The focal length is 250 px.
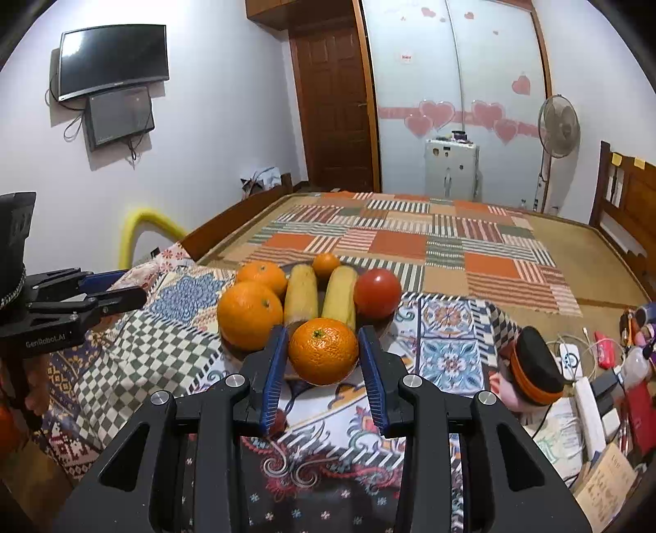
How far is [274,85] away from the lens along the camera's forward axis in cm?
206.7

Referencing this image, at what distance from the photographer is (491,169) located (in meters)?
1.55

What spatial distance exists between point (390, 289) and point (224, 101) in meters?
2.04

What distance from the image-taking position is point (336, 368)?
0.10 meters

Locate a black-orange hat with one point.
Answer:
(533, 373)

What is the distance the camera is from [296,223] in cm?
104.8

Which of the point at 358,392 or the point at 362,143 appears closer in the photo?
the point at 358,392

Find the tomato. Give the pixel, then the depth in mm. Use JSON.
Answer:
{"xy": [377, 293], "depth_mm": 230}

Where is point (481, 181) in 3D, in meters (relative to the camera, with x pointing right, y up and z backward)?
(1.288, 0.723, -1.642)

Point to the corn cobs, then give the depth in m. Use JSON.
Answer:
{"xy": [301, 295], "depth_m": 0.260}

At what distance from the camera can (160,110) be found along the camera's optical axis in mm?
1063

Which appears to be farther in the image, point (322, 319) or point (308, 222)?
point (308, 222)

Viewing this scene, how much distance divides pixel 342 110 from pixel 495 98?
1.56m

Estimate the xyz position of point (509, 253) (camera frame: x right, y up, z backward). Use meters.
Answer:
(0.634, 0.061, -0.677)

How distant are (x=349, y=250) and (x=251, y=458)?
69.7 centimetres

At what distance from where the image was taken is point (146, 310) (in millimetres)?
336

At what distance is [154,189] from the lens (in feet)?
3.89

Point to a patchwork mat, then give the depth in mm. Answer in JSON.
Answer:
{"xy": [410, 242], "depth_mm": 802}

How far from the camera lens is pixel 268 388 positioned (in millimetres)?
74

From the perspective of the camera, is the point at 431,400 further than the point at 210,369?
No

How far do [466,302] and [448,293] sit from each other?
1.052 ft
